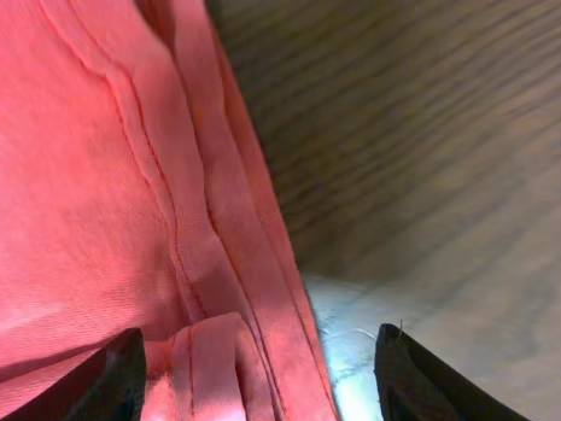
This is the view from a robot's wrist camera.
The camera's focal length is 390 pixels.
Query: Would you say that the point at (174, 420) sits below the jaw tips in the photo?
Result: Yes
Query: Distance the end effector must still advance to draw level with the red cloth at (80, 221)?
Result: ~3.1 centimeters
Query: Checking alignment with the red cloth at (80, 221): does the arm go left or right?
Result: Left
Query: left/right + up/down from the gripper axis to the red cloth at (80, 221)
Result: Left by 5.2 centimeters; up by 2.2 centimeters
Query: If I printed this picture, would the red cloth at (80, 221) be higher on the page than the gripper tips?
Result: Yes
